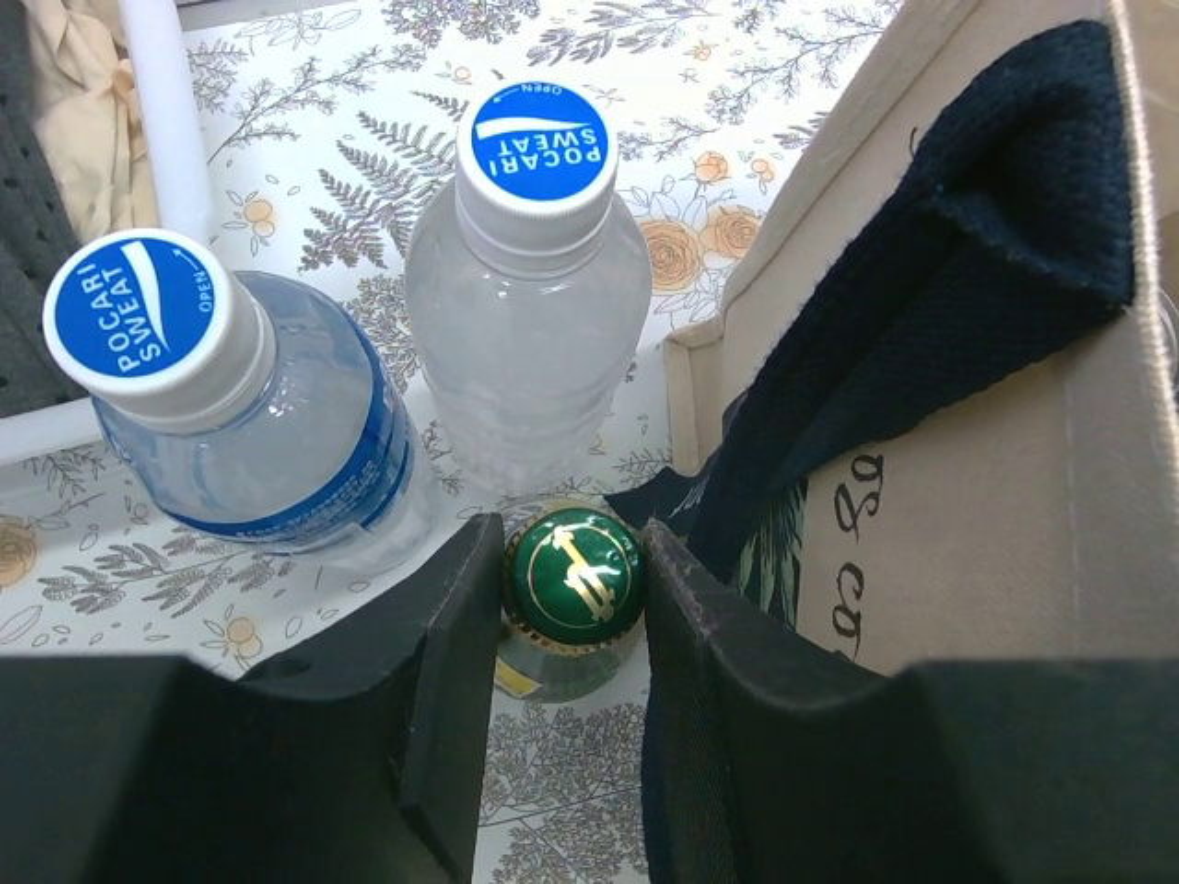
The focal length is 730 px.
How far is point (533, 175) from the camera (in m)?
0.126
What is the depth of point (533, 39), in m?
0.378
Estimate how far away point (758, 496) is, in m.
0.167
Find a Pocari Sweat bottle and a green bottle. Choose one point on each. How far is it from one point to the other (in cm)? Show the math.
Pocari Sweat bottle: at (247, 400), depth: about 13.2 cm
Green bottle: at (575, 571), depth: about 13.0 cm
Difference in the image plane: about 6.8 cm
Depth difference = 13.2 - 13.0 = 0.2 cm
Straight-line distance = sqrt(difference in the image plane^2 + depth difference^2) = sqrt(6.8^2 + 0.2^2) = 6.8 cm
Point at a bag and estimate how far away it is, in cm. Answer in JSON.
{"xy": [944, 474], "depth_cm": 12.1}
